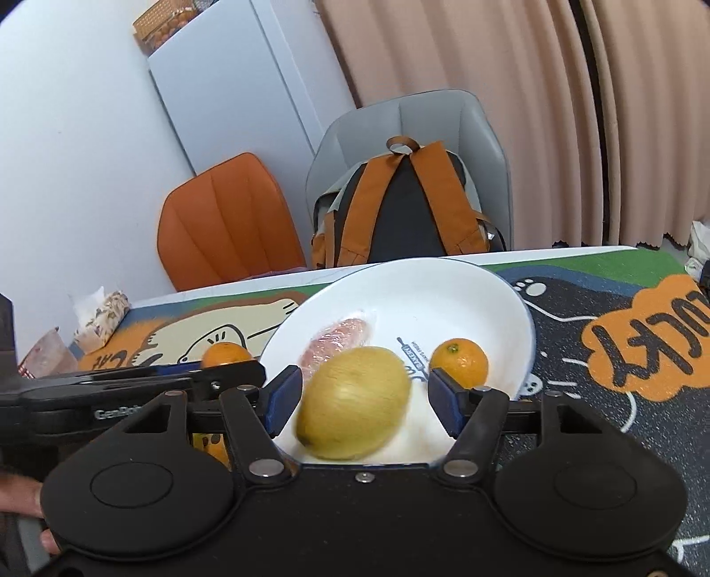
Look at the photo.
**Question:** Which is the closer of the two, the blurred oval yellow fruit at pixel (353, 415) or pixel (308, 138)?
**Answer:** The blurred oval yellow fruit at pixel (353, 415), by the look of it.

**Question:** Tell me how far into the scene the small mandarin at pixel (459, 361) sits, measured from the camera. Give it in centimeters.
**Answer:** It's 19.1 cm away.

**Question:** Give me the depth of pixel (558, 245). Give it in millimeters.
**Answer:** Somewhere near 1374 mm.

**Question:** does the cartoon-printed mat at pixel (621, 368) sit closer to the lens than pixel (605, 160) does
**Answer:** yes

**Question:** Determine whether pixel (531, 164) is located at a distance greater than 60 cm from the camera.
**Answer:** yes

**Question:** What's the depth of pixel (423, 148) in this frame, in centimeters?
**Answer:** Maybe 58.7 cm.

